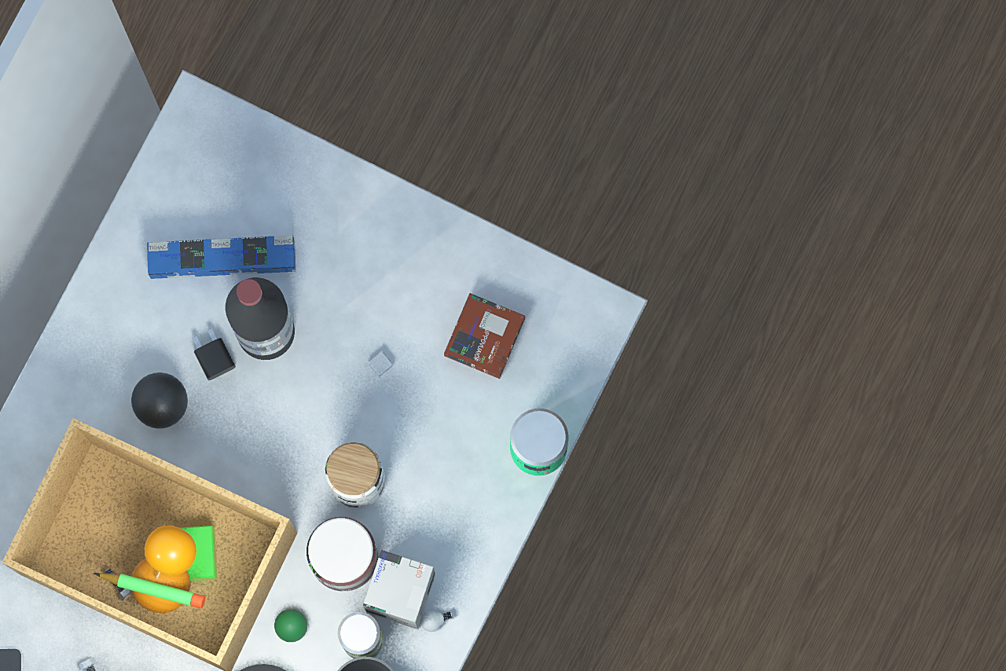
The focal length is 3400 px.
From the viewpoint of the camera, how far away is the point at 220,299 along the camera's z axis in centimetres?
444.0

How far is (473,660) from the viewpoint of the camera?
16.294ft

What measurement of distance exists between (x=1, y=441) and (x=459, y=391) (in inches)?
23.52

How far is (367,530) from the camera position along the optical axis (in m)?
4.309

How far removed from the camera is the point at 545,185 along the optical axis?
5.081 metres

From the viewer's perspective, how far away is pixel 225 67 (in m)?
5.109

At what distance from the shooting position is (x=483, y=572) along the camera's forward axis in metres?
4.383

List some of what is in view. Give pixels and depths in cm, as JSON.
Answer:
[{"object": "marker", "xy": [155, 589], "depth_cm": 425.1}, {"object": "bottle", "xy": [260, 318], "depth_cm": 421.1}]

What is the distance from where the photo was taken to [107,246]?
445.2cm

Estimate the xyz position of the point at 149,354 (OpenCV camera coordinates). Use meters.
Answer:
(-0.461, 0.025, 4.429)

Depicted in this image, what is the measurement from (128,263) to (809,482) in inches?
44.89

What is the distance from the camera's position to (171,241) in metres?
4.415

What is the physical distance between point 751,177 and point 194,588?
1186mm

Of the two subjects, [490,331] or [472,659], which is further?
[472,659]

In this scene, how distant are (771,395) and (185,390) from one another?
103.8cm

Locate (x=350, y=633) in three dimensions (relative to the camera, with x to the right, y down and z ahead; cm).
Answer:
(-19.0, 37.2, 423.6)

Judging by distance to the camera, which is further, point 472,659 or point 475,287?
point 472,659
